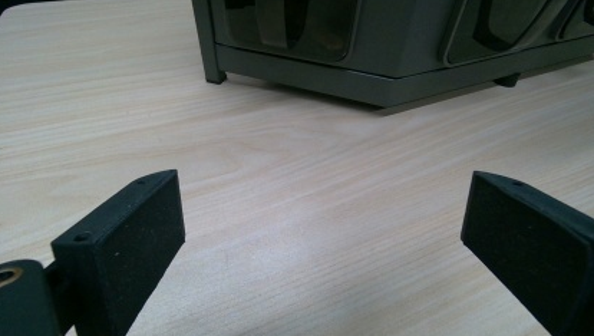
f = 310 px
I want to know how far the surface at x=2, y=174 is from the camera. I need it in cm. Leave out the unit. 14.8
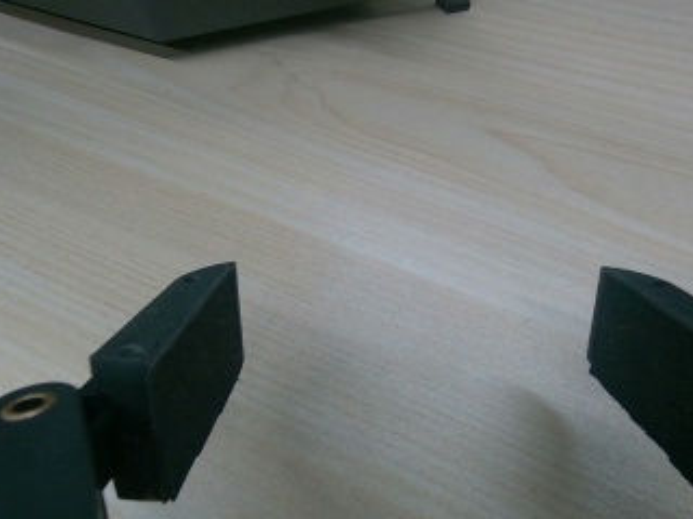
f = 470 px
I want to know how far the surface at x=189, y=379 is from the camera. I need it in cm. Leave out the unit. 7.8
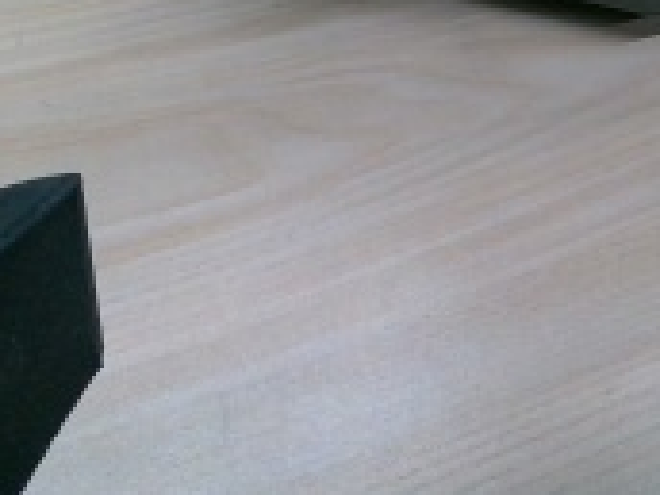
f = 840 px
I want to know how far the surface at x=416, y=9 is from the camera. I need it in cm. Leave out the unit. 19.7
